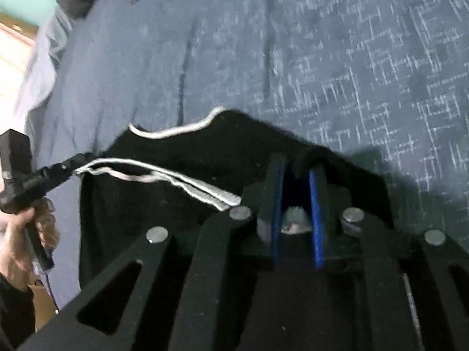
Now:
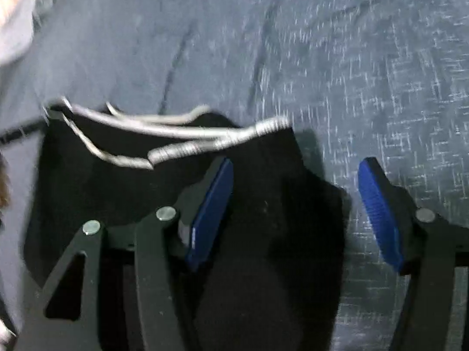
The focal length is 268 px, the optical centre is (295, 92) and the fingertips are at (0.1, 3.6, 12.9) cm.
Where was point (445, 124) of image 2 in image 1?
out of view
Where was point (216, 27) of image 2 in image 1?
[218, 18]
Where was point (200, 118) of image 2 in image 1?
[215, 121]
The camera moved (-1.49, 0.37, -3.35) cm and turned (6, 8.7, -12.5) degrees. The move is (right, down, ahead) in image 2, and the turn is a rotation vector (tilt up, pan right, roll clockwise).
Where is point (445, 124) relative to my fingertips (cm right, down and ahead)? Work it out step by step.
Match in image 1: out of view, so can't triangulate
Depth by eye: about 17.2 cm
Right of the camera: about 11.0 cm
Down from the camera: about 2.3 cm
Offset = (right, down, depth) - fingertips = (11.0, 2.3, 17.2) - (0.1, 3.6, 12.9) = (10.9, -1.3, 4.3) cm
Between the fingers? no
